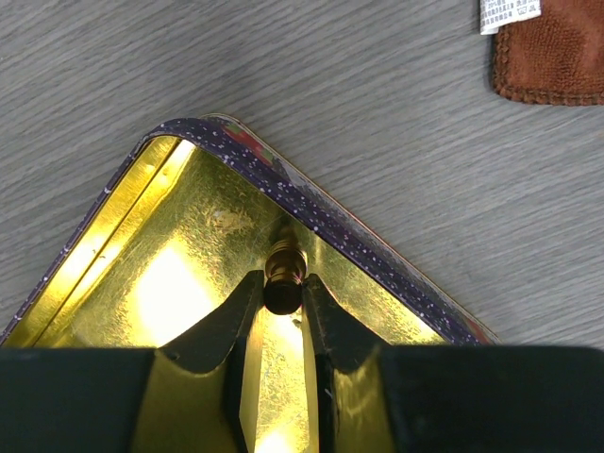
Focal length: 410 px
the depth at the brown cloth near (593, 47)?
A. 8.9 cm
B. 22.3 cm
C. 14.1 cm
C.

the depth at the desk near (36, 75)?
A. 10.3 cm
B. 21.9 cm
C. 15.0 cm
C.

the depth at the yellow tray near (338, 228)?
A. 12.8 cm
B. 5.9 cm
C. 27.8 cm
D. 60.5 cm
A.

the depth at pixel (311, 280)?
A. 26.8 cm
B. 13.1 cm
B.

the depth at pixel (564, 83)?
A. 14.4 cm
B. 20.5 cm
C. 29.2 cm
A.

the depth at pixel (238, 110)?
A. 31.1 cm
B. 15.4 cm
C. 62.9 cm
B.

